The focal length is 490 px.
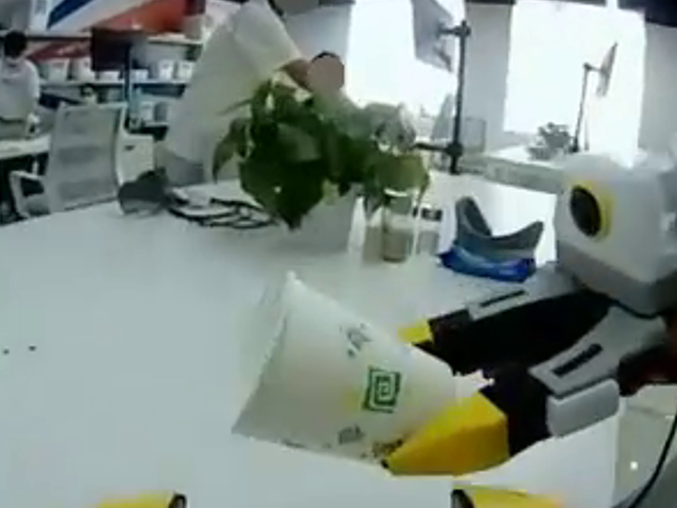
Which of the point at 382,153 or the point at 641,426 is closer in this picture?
the point at 382,153

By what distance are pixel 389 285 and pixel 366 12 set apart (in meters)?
5.900

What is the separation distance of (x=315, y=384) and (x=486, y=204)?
146.9 cm

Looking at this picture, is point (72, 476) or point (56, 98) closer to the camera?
point (72, 476)

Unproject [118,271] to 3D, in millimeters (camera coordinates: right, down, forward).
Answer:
(-361, 27, 749)

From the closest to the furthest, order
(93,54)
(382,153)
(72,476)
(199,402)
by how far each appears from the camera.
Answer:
(72,476), (199,402), (382,153), (93,54)

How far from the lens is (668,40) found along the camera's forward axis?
4198 millimetres

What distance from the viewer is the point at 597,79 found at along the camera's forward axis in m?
2.694

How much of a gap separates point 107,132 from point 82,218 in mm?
1561

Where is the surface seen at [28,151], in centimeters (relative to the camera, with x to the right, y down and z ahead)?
(-187.3, -64.3, 250.1)

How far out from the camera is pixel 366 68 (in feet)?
18.961

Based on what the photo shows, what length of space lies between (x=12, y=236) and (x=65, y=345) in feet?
1.777

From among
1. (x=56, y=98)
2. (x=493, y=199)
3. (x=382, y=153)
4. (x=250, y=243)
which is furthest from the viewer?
(x=56, y=98)

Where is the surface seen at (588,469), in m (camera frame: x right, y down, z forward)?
(0.231, 0.194, 0.374)

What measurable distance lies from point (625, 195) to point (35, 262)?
0.873 meters

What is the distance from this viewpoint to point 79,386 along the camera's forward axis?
1.431 feet

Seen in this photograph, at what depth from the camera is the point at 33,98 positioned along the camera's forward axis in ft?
10.436

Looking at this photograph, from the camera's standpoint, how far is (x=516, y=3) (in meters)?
5.142

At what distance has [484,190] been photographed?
5.914 feet

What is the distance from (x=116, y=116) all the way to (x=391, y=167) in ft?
6.843

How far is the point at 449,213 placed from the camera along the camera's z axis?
131.3 cm

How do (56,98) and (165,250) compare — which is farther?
(56,98)

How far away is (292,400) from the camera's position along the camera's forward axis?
16.6cm
